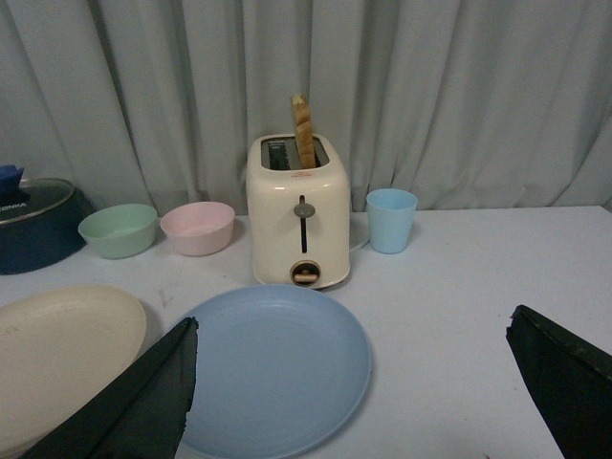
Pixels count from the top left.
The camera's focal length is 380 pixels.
1. Compute the position of the toaster relative to the camera in metres. Axis convention: x right, y forward, z up.
(-0.009, 0.430, 0.032)
